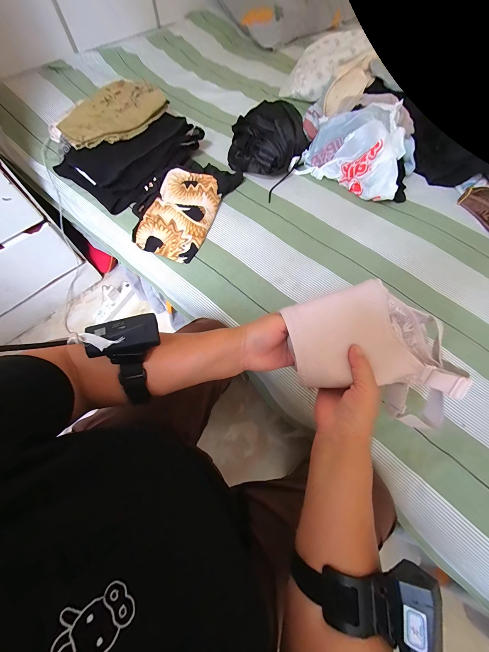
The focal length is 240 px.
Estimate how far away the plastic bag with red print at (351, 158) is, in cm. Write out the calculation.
Edge pixels: (302, 154), (405, 153)
Physical size ≈ 25.9 cm
Size in pixels = √((405 - 302)² + (154 - 153)²) = 103 px
Depth = focal length × physical size / size in pixels = 240 × 25.9 / 103 = 60.3 cm
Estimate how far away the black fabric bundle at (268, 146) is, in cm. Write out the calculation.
Edge pixels: (279, 99), (279, 183)
Physical size ≈ 21.9 cm
Size in pixels = 183 - 99 = 84 px
Depth = focal length × physical size / size in pixels = 240 × 21.9 / 84 = 62.6 cm
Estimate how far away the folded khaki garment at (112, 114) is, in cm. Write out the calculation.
Edge pixels: (69, 144), (155, 87)
Physical size ≈ 27.1 cm
Size in pixels = √((155 - 69)² + (144 - 87)²) = 103 px
Depth = focal length × physical size / size in pixels = 240 × 27.1 / 103 = 63.1 cm
